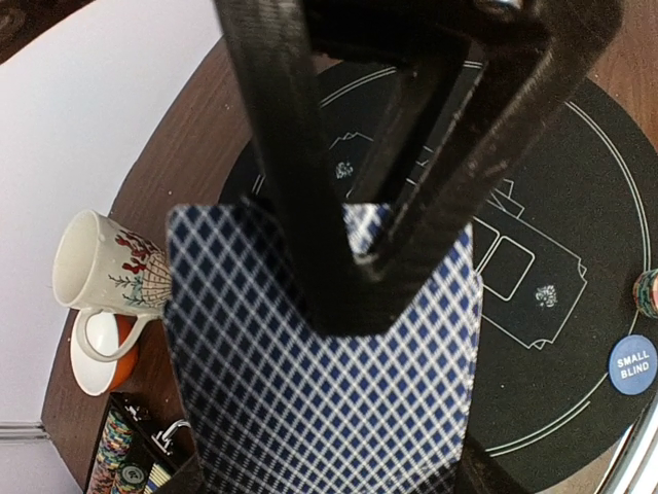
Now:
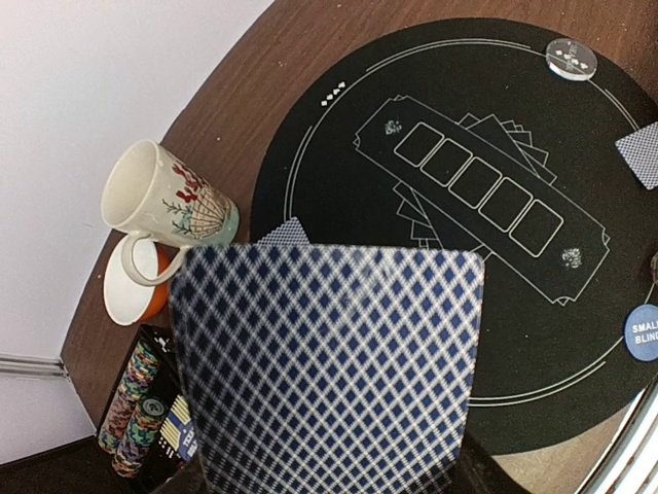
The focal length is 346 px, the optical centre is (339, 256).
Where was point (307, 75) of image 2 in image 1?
hidden
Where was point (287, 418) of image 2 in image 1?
moved
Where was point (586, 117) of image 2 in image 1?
[552, 137]
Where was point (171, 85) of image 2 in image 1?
[120, 138]
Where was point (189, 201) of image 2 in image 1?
[138, 271]
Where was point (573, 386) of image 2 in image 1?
[556, 431]
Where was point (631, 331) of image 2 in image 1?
[616, 366]
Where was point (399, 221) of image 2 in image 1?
hidden
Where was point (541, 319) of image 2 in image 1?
[517, 366]
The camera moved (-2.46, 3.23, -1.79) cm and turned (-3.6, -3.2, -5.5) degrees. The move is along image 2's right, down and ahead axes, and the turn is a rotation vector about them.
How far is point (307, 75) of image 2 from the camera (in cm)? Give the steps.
Same point in image 1: hidden, so can't triangulate
Depth by eye ≈ 41.6 cm
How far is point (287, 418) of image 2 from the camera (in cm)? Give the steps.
Same point in image 1: it moved, so can't triangulate
Depth by eye ≈ 6.2 cm
